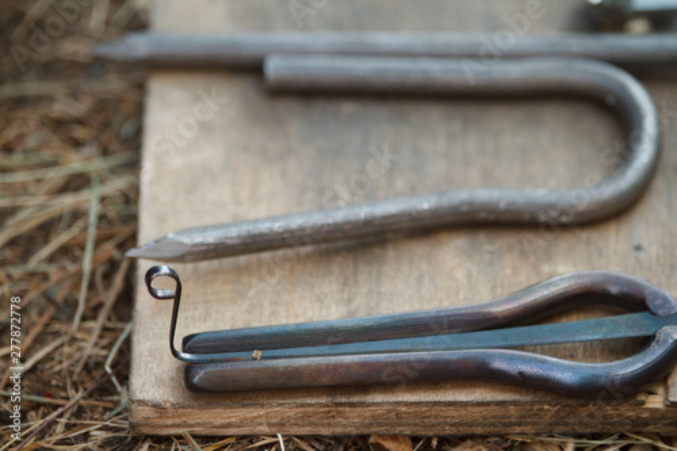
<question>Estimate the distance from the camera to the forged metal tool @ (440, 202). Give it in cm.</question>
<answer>16.3 cm</answer>
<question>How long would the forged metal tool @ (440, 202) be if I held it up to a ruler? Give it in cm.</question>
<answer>8.2 cm</answer>
